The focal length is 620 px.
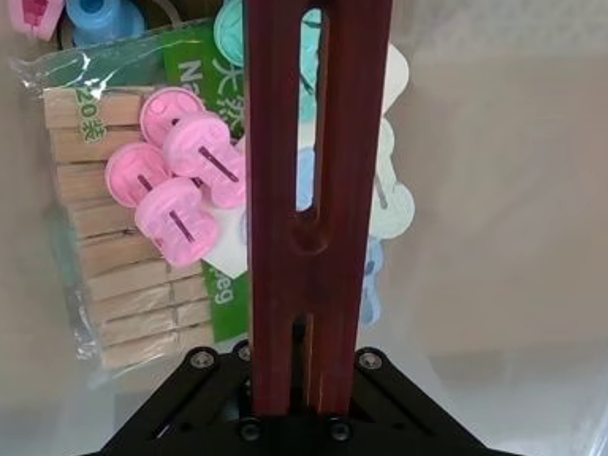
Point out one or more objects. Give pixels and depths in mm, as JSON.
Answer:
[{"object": "handle", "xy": [279, 79], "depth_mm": 94}]

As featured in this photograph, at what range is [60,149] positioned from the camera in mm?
226

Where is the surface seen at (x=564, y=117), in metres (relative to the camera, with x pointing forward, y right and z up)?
(0.307, 0.122, 0.052)

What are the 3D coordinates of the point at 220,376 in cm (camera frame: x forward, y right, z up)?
(14.3, -1.9, -3.4)

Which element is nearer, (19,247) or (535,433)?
(19,247)

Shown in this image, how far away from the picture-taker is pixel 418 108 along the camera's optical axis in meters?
0.287

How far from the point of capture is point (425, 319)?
364 mm

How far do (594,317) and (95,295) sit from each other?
0.297m

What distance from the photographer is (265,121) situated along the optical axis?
97mm

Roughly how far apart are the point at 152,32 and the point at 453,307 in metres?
0.232

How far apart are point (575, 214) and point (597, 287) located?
0.200ft

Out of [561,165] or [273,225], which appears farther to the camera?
[561,165]

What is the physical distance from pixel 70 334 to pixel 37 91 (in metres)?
0.144

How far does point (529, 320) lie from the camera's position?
383 mm

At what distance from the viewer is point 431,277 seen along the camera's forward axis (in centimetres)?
34.8

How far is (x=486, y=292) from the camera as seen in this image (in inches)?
14.30

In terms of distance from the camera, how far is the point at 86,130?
224mm

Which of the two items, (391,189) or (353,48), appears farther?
(391,189)
